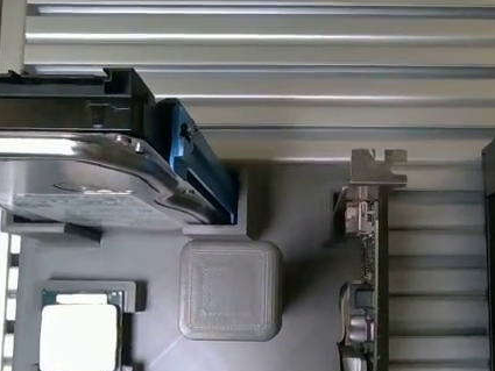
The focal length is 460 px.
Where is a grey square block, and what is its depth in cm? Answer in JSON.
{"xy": [230, 290], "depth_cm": 12.9}
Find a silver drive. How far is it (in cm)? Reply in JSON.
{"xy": [58, 173], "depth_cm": 14.5}
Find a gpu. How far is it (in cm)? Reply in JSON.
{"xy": [359, 319], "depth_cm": 19.7}
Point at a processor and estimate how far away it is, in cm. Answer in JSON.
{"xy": [79, 339], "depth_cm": 25.1}
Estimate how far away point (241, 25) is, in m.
0.29
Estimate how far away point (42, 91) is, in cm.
12.5
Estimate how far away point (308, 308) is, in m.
0.27
